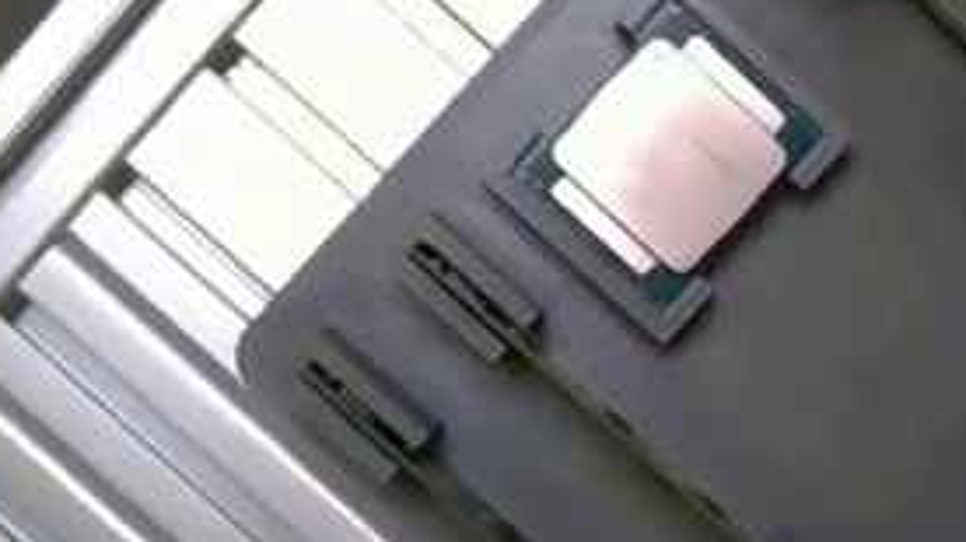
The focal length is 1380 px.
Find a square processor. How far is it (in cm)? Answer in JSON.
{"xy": [666, 155], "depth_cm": 31.2}
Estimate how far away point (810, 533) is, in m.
0.329
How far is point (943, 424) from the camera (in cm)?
32.7
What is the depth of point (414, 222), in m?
0.310
